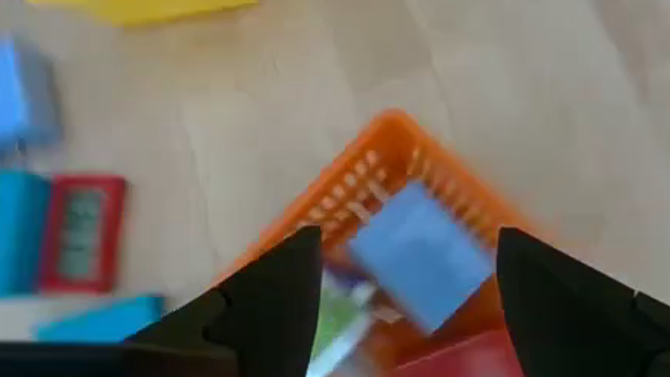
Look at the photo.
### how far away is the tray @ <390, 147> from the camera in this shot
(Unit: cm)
22.5cm.

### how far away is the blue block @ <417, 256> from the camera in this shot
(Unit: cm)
22.4cm.

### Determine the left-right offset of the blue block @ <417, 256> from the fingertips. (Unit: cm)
1.5cm right.

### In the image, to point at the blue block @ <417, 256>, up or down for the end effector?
Down.

